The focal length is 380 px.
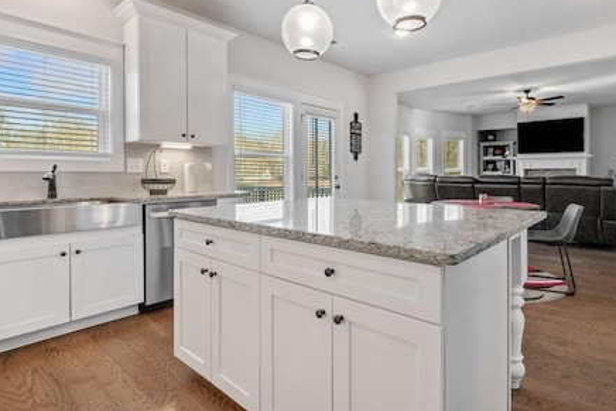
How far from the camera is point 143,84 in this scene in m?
3.08

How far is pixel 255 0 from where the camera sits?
3.38 m

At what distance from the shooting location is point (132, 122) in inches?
125

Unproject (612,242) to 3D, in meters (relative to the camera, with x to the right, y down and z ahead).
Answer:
(3.97, 0.47, 4.72)

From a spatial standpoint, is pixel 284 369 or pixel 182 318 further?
pixel 182 318

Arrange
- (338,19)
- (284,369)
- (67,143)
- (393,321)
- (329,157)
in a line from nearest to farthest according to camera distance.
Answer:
(393,321) → (284,369) → (67,143) → (338,19) → (329,157)

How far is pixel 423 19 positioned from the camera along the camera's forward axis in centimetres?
162

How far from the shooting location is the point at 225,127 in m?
3.65

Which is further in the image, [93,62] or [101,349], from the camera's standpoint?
[93,62]

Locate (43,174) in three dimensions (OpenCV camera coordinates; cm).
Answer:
(-192, -24, 292)

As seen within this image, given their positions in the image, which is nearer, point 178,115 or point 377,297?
point 377,297

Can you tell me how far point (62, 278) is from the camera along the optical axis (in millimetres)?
2633

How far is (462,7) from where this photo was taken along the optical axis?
11.1ft

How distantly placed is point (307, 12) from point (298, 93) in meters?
2.84

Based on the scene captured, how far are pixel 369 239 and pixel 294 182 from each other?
3.68 metres

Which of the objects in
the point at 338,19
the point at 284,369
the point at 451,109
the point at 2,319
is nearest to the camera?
the point at 284,369

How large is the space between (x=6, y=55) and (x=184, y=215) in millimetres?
1998

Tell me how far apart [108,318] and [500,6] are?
13.9 feet

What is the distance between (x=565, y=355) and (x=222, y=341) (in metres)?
1.93

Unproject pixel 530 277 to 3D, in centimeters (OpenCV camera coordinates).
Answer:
(218, 70, 363)

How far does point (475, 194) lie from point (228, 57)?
158 inches

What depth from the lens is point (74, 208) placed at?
264cm

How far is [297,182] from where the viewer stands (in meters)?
4.82
